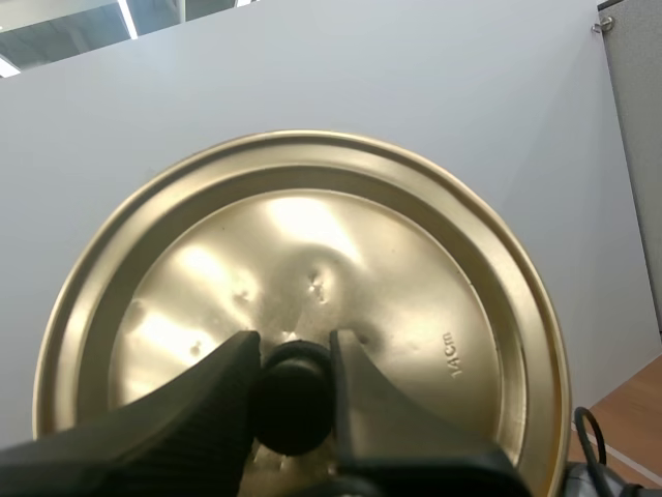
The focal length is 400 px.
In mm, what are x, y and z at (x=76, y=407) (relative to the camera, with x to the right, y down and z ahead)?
(-86, 52, 130)

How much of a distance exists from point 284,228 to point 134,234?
52mm

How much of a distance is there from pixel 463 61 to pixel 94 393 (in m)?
0.575

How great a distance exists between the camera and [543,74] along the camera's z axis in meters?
0.601

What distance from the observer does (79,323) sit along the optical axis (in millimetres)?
134

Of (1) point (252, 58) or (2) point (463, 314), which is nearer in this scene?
(2) point (463, 314)

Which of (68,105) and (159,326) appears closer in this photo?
(159,326)

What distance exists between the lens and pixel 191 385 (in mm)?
87

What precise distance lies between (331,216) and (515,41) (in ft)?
1.898

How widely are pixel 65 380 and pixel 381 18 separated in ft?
1.695

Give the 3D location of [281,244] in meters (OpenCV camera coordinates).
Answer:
(-0.020, -0.001, 0.143)

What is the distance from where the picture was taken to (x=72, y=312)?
13.4 centimetres

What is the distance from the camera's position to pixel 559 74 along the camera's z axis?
61.2 centimetres

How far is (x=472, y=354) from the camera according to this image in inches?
5.36

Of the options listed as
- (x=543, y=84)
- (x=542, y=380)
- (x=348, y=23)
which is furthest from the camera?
(x=543, y=84)

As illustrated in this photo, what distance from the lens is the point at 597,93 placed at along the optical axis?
2.117ft

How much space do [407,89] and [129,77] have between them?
32.7cm

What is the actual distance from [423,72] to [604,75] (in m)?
0.345

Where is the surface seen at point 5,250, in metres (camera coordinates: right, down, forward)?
(-0.330, 0.002, 0.395)

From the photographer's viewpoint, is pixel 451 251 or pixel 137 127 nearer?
pixel 451 251

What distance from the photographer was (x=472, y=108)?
564 millimetres

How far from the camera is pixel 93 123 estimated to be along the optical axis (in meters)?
0.407

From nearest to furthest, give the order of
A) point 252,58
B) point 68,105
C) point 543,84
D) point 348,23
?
point 68,105 → point 252,58 → point 348,23 → point 543,84
